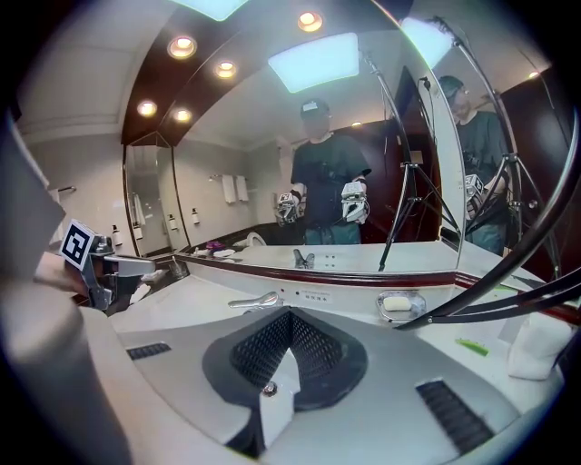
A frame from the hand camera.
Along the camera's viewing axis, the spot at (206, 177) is 1.40 m out.
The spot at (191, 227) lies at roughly 1.26 m from the camera.
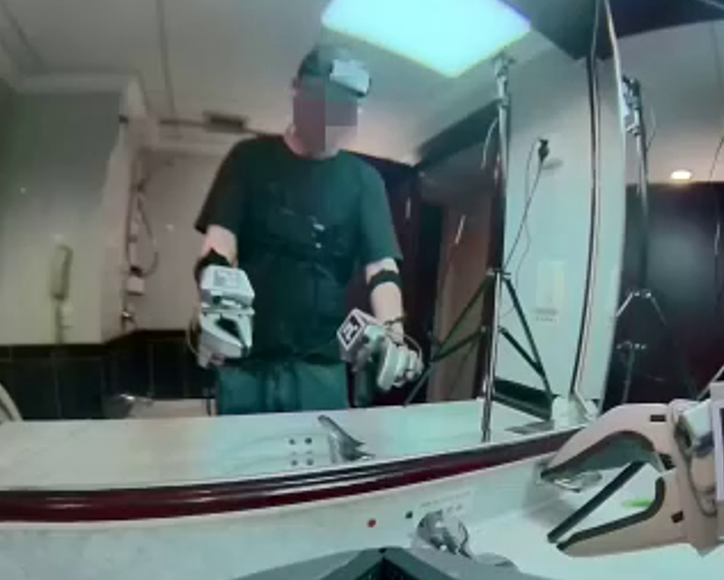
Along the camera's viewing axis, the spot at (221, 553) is 0.27 m out.
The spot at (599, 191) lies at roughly 0.88 m from the camera.
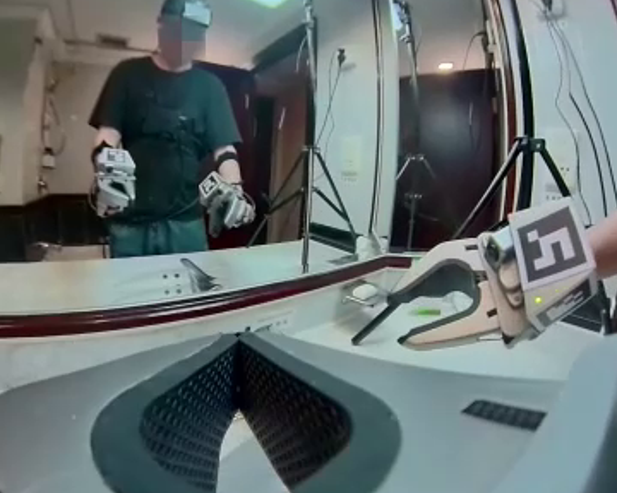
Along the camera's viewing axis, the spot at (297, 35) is 1.47 m out.
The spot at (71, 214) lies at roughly 1.52 m from the camera.
